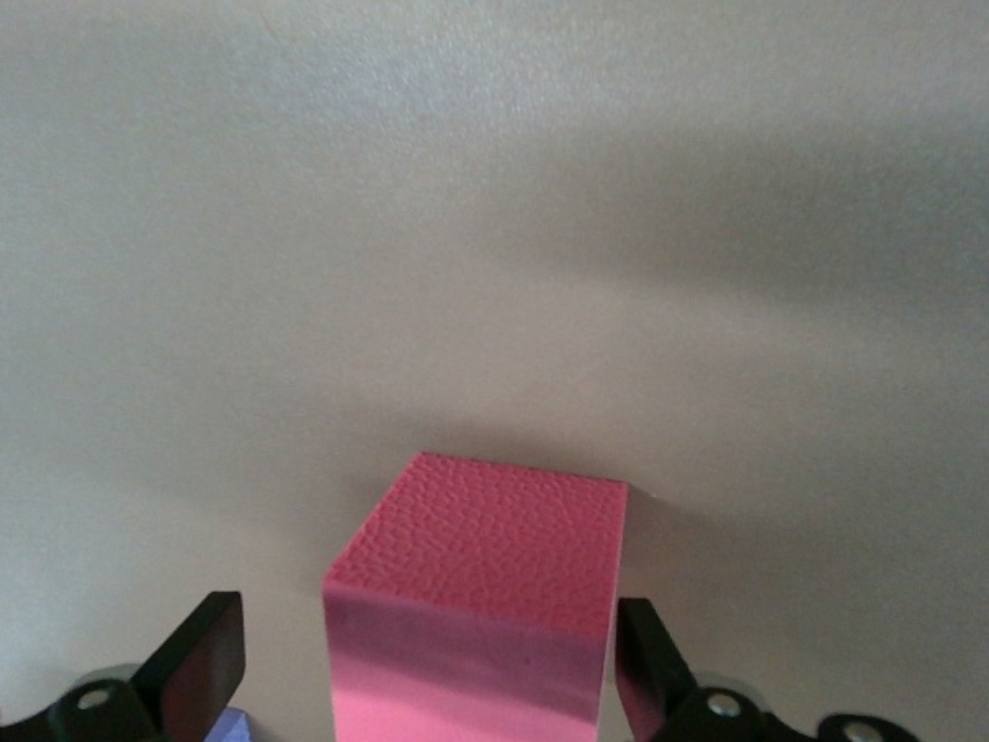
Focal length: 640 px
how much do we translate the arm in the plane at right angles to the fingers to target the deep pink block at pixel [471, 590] 11 mm right / 25 mm up
